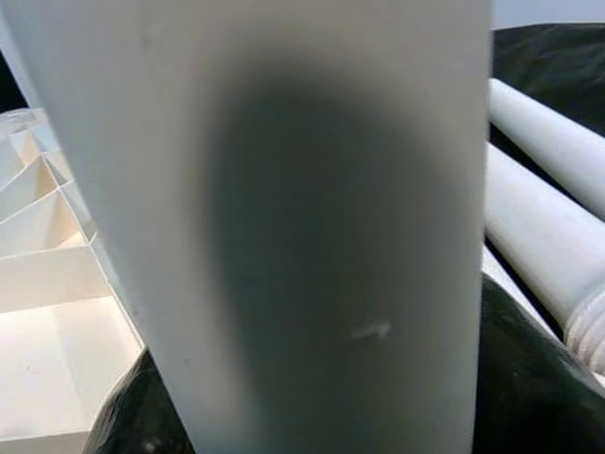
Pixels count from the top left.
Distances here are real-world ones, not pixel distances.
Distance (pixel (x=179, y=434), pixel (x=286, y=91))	4.2 centimeters
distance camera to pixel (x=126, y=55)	4.6 centimeters
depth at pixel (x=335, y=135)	4.7 centimeters
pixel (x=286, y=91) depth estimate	4.6 centimeters
